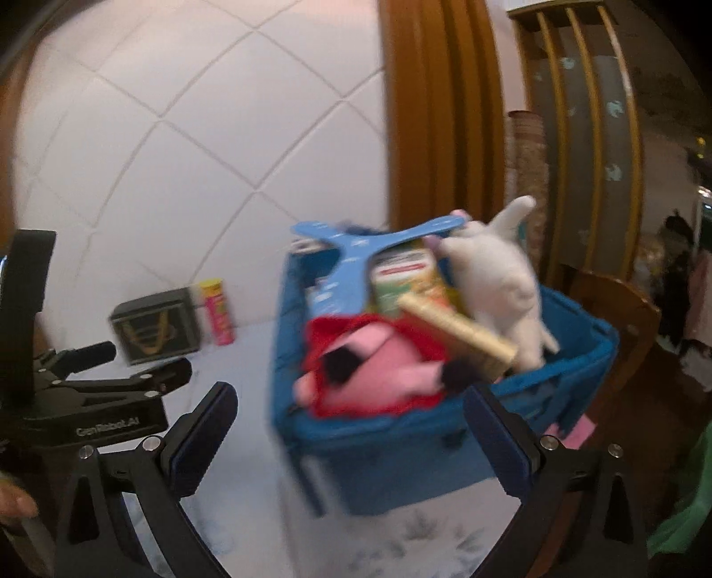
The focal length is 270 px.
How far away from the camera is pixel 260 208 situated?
799mm

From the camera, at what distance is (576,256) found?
39.39 inches

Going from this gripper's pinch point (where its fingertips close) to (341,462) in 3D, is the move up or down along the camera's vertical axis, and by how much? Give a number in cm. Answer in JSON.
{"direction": "down", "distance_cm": 10.2}

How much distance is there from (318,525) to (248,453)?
0.671 feet

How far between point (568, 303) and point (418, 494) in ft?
1.148

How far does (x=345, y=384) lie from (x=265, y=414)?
0.448 m

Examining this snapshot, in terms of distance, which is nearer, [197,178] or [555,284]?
[197,178]

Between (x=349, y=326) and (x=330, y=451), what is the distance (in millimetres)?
98

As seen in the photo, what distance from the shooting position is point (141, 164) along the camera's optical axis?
58.3 cm

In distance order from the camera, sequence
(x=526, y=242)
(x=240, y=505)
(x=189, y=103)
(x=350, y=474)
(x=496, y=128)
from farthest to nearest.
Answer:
(x=526, y=242), (x=496, y=128), (x=189, y=103), (x=240, y=505), (x=350, y=474)

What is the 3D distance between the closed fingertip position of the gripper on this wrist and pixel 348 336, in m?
0.074

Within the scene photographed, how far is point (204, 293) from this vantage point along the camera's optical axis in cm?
71.3

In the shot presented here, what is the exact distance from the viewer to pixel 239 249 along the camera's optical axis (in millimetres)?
827

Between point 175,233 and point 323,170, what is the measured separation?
1.696 feet

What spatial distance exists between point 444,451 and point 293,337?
0.196m

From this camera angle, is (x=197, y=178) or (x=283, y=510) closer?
(x=283, y=510)

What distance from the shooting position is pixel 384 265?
0.341 metres

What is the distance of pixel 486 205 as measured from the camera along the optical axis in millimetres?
924

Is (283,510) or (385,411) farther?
(283,510)

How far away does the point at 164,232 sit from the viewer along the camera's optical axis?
705 millimetres

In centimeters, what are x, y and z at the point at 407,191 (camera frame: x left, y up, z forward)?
(-18.0, 35.6, 83.0)

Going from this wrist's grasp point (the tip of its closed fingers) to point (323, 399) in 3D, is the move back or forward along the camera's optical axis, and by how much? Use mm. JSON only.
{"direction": "forward", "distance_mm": 61}

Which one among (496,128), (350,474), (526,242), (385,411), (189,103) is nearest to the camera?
(385,411)

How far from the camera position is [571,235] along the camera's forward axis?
100.9cm

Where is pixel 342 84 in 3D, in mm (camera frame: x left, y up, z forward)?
(32, 721, 703)

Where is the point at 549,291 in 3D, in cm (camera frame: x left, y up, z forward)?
(-31.0, 1.7, 35.3)

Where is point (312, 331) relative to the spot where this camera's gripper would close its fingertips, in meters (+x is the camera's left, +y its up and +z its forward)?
(0.033, 0.012, 0.092)
